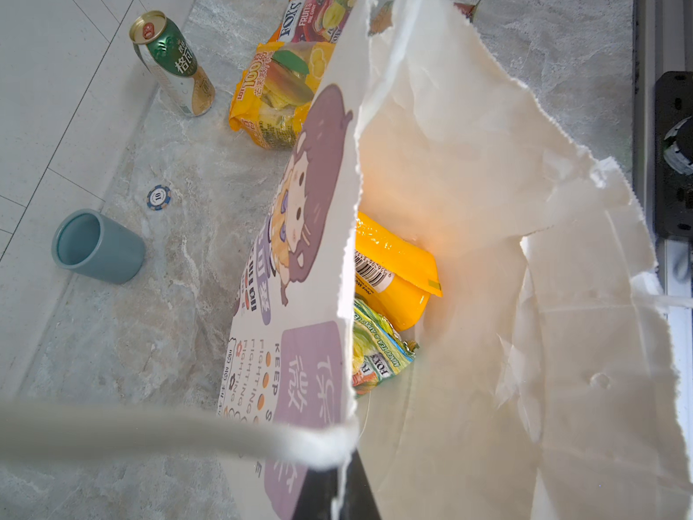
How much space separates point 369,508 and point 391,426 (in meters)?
0.25

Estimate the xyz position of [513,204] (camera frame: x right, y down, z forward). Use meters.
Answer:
(0.086, -0.026, 0.160)

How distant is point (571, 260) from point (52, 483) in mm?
573

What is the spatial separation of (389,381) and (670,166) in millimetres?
388

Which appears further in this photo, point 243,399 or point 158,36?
point 158,36

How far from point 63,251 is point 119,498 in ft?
0.97

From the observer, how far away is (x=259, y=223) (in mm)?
417

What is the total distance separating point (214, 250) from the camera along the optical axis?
16.21 inches

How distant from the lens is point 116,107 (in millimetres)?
499

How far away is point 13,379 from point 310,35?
0.64 m

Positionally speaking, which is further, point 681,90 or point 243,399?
point 681,90

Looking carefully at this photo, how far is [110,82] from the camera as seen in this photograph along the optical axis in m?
0.48

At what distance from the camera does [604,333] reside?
140 mm

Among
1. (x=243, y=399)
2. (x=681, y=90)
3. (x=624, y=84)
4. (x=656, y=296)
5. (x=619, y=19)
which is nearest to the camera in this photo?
(x=656, y=296)

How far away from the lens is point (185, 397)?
1.155 ft

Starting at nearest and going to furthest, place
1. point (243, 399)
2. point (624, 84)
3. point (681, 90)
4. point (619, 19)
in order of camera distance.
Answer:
point (243, 399) → point (681, 90) → point (624, 84) → point (619, 19)

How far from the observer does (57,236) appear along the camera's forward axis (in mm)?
370

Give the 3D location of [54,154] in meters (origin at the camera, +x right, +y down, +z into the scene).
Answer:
(-0.435, -0.147, 0.425)

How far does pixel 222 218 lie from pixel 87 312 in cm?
23.0

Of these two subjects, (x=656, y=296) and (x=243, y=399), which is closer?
(x=656, y=296)

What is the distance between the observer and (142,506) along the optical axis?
318 mm

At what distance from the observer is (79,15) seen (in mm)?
433

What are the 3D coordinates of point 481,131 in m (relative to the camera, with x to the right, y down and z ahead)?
(0.074, -0.066, 0.170)
